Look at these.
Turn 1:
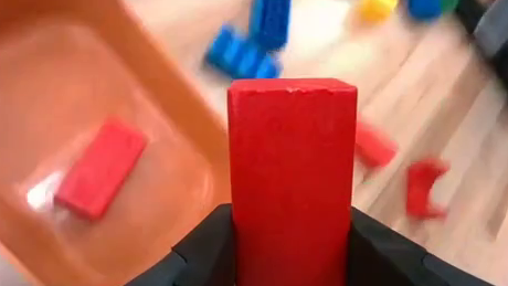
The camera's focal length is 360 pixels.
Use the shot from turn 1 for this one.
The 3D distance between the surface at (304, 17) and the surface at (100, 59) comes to 21.9 centimetres.
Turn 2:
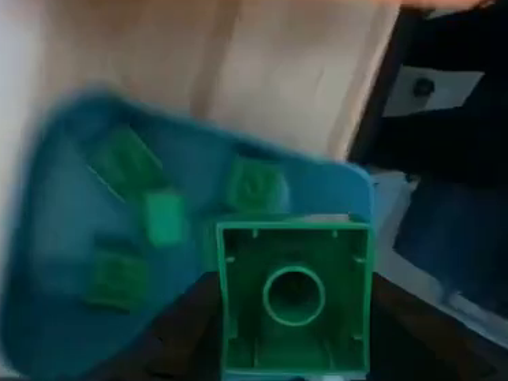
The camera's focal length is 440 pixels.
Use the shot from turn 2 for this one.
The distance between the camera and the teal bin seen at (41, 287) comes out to 27.7 centimetres.
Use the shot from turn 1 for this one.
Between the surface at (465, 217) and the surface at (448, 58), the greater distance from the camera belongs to the surface at (448, 58).
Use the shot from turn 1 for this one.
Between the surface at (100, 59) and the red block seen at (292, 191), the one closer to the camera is the red block seen at (292, 191).
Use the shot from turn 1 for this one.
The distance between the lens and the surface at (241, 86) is 8.6 centimetres.
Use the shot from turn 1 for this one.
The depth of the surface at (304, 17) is 38.8 centimetres.
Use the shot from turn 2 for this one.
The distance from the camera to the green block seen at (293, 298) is 9.7 centimetres.
